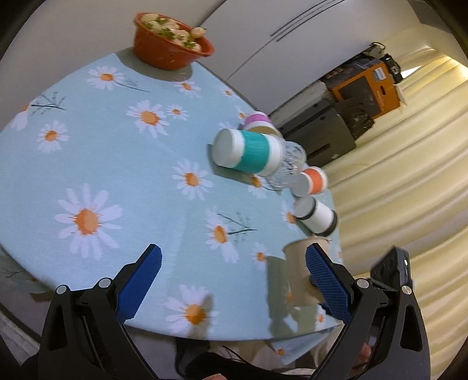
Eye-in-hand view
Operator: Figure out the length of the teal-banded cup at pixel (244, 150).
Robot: ~11.0 cm
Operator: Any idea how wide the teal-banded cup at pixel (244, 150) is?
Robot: ~5.9 cm
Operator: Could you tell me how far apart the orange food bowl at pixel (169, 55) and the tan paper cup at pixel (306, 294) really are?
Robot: ~41.3 cm
